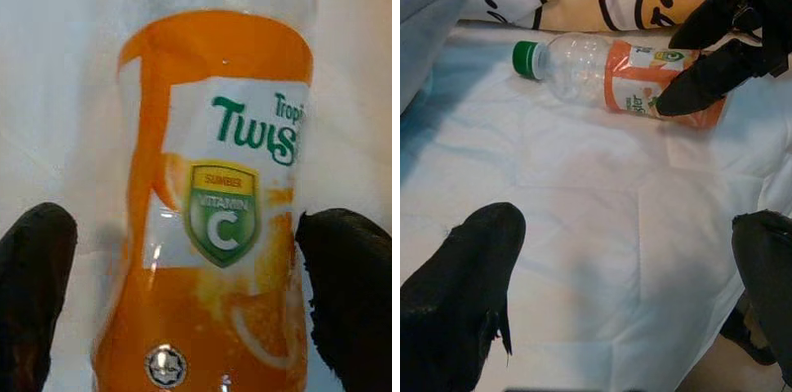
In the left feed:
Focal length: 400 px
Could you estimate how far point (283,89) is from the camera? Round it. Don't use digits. Ten centimetres
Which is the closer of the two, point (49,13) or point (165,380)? Point (165,380)
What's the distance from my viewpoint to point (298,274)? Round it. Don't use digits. Nine centimetres
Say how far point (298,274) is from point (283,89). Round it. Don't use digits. Four centimetres
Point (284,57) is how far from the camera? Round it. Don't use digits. Ten centimetres
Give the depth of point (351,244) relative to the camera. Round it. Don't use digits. Nine centimetres
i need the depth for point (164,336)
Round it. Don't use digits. Eight centimetres
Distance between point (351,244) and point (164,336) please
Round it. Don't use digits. Four centimetres
